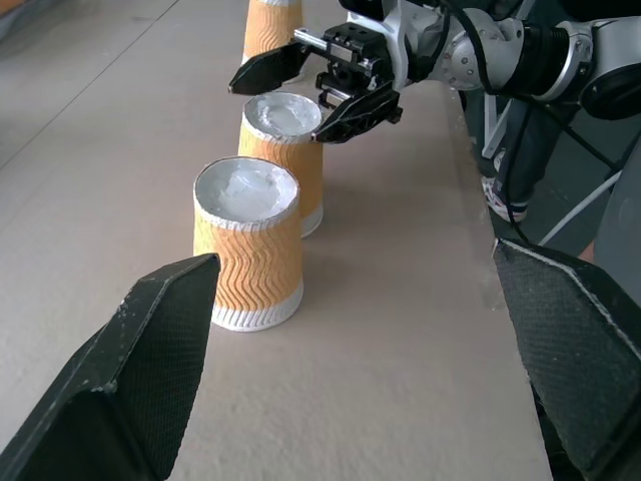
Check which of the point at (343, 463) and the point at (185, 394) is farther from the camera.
the point at (343, 463)
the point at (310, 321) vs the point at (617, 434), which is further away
the point at (310, 321)
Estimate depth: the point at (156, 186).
30.6 cm
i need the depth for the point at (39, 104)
36.1 cm
